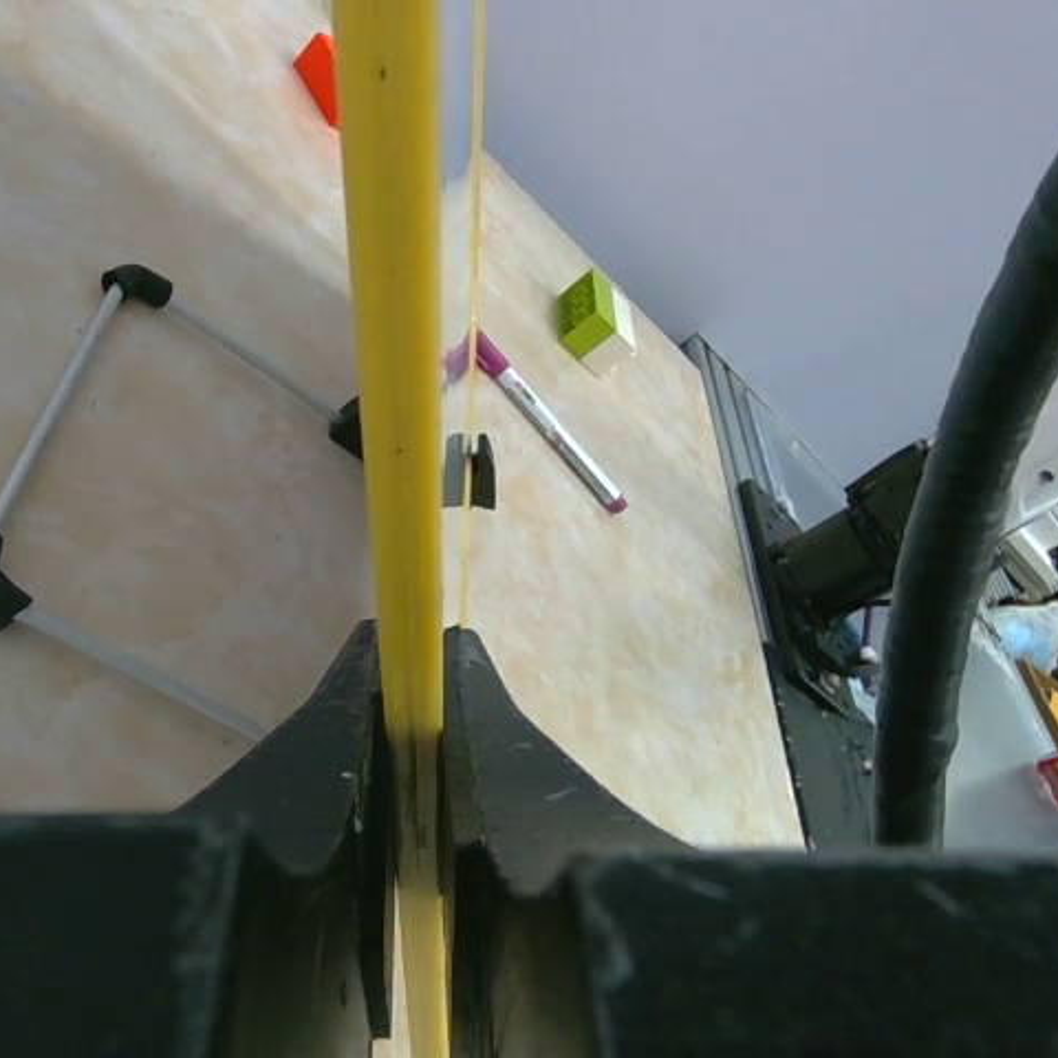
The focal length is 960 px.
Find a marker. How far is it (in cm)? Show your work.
Location: (545, 424)
Endpoints: (479, 346), (622, 510)
Span in the image = √((622 − 479)² + (510 − 346)²) = 218 px
Actual span ≈ 12.0 cm
Depth = focal length × actual span / span in the image = 960 × 12.0 / 218 = 52.8 cm
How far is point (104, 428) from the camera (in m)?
0.289
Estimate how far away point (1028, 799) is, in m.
0.832
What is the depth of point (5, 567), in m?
0.239
